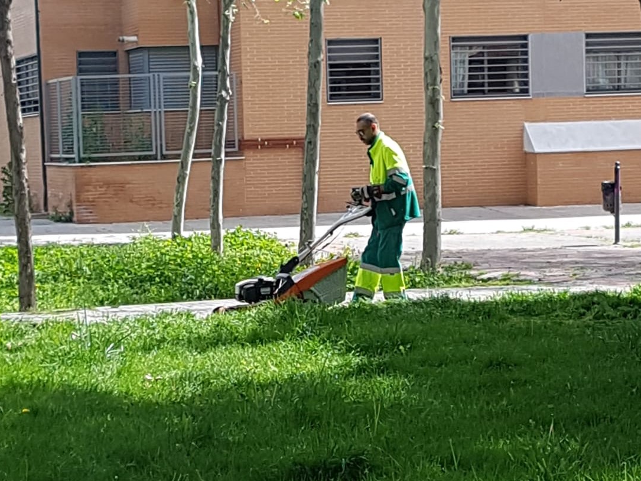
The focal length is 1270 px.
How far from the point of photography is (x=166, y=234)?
21.6 m

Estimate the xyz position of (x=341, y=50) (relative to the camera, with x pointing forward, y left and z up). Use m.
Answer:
(26.06, -0.42, 3.88)

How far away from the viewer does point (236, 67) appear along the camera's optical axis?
2588cm

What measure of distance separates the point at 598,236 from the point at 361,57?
7.76m

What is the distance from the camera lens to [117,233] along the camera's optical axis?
22.3 meters

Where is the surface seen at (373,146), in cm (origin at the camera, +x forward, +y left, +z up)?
(1141, -48, 84)

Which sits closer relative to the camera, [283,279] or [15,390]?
[15,390]

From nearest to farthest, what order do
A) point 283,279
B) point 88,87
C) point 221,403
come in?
point 221,403 → point 283,279 → point 88,87

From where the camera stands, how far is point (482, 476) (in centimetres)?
559

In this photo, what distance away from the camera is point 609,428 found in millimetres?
6404

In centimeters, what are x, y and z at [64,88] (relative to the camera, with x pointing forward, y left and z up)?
(2560, 515, 305)

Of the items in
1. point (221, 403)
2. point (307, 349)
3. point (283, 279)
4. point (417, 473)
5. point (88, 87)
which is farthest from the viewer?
point (88, 87)

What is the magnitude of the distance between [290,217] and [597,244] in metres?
7.91

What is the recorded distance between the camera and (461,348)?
28.1 ft

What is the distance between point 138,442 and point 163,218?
734 inches

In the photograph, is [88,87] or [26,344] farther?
[88,87]

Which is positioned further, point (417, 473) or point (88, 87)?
point (88, 87)

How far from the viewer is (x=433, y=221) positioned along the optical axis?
587 inches

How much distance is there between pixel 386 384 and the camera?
24.7 ft

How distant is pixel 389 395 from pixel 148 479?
193 cm

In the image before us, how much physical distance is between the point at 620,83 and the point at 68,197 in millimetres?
11866

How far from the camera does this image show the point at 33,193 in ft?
92.7

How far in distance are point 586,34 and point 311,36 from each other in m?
14.2
